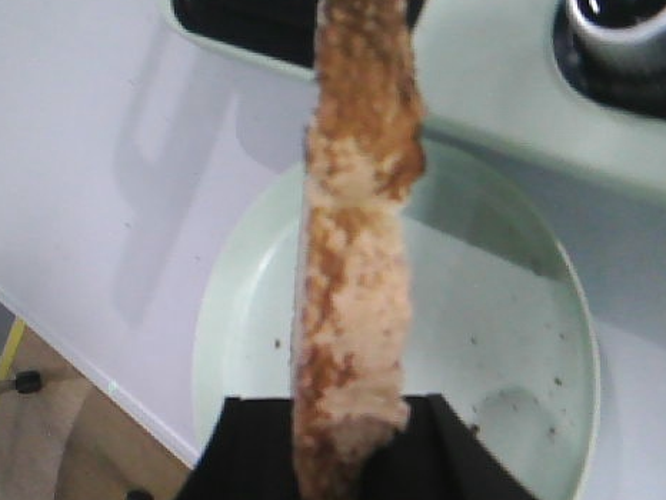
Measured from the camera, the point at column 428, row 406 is 10.4 cm away.
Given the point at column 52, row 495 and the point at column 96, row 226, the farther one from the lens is the point at column 52, row 495.
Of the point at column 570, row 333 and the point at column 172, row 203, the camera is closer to the point at column 570, row 333.
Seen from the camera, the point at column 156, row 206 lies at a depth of 39.7 cm.
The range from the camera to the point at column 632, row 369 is 23.9 cm.
